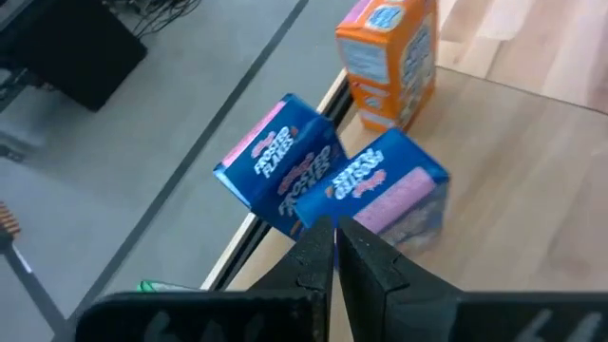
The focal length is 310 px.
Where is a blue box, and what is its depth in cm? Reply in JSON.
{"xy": [290, 151], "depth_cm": 17.9}
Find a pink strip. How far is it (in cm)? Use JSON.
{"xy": [237, 150], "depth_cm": 19.0}
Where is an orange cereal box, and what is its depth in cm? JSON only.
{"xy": [387, 28], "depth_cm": 19.7}
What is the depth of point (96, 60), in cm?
197.6
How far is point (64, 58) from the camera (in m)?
1.840
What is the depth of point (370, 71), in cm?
22.9
